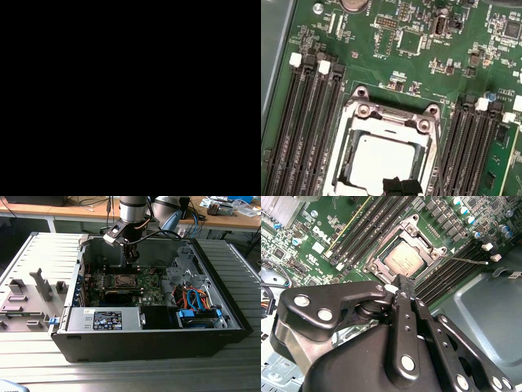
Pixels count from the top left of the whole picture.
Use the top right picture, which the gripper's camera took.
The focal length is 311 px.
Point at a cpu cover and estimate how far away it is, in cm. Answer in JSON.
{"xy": [387, 117], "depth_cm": 22.8}
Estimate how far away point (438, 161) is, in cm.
23.1
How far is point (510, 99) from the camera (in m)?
0.24
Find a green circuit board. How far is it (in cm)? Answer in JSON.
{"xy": [445, 59], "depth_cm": 23.5}
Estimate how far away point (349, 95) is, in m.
0.23
